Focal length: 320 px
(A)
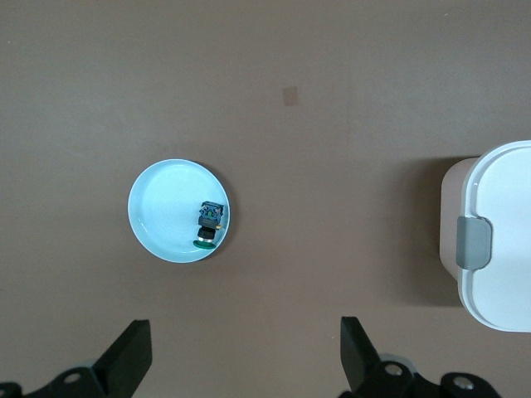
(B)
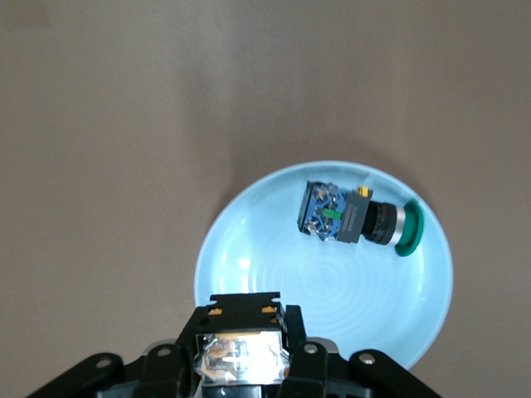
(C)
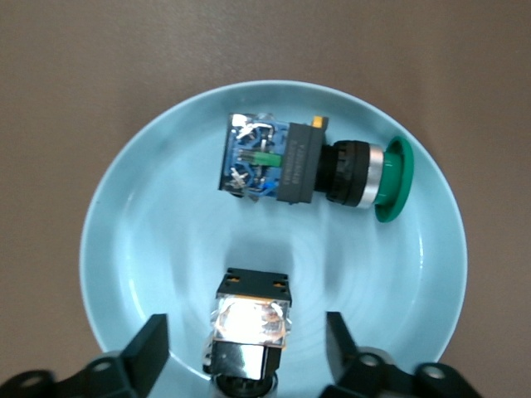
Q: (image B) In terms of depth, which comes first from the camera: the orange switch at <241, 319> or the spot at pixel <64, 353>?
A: the orange switch at <241, 319>
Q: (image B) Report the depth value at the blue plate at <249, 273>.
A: 24.1 cm
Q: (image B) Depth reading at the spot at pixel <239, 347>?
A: 12.1 cm
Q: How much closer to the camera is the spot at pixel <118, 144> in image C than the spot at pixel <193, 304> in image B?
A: 8.5 cm
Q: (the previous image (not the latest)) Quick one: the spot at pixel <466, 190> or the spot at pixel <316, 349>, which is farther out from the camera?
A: the spot at pixel <466, 190>
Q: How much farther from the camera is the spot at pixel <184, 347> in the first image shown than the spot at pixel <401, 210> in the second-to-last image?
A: 41.0 cm
